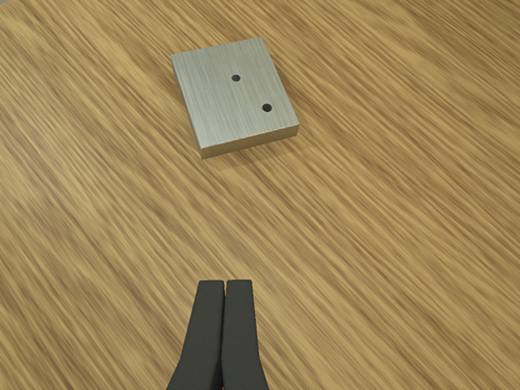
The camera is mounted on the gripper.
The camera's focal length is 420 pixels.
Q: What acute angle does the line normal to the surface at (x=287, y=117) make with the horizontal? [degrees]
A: 90 degrees
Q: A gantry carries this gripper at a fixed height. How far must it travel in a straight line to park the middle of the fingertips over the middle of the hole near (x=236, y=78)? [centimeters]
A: 19.5 cm
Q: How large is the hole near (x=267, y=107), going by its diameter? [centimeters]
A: 0.8 cm
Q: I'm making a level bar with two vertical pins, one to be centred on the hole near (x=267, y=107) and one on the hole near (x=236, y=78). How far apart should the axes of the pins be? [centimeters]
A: 3.6 cm
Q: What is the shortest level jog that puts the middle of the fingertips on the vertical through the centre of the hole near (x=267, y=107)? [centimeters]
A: 17.0 cm
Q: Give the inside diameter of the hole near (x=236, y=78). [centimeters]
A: 0.7 cm
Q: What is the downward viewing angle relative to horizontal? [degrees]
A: 65 degrees
